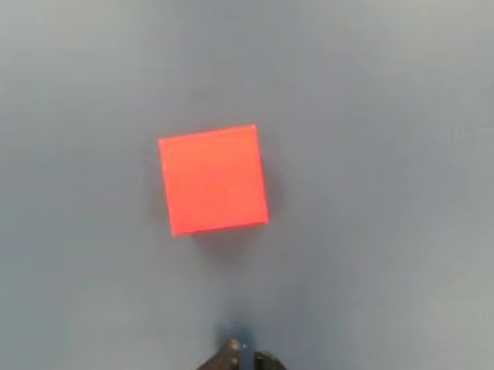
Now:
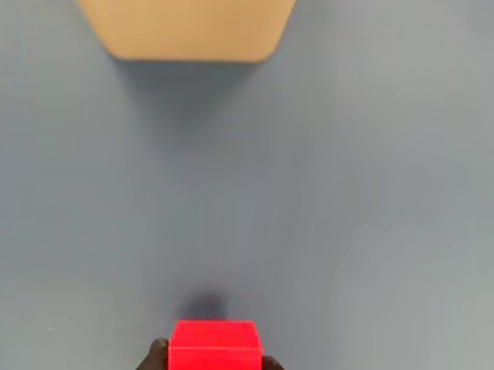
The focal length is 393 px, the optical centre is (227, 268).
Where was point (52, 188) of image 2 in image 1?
[56, 74]
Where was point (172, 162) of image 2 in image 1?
[184, 19]
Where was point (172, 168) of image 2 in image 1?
[185, 26]
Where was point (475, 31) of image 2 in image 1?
out of view
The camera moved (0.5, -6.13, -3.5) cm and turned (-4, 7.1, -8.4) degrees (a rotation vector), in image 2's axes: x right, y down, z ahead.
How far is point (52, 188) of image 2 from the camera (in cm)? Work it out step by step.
Same point in image 1: (56, 74)
Lens distortion: small
Corrected for the turn = (56, 74) rotated by (4, -7.1, 8.4) degrees = (22, -4)
Shift in y = -4 - 188 = -192 px
Pixels from centre = -4 - 268 = -272 px
Depth = (focal length × move down - pixels from centre × move ahead) / shift = (393 × (-6.13) - (-272) × (-3.5)) / (-192) = (-2409.09 - 952) / (-192) = -3361.09 / (-192) = 17.5 cm
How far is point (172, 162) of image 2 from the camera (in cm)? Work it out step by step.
Same point in image 1: (184, 19)
Lens distortion: small
Corrected for the turn = (184, 19) rotated by (4, -7.1, 8.4) degrees = (172, -33)
Shift in y = -33 - 162 = -195 px
Pixels from centre = -33 - 268 = -301 px
Depth = (focal length × move down - pixels from centre × move ahead) / shift = (393 × (-6.13) - (-301) × (-3.5)) / (-195) = (-2409.09 - 1053.5) / (-195) = -3462.59 / (-195) = 17.8 cm
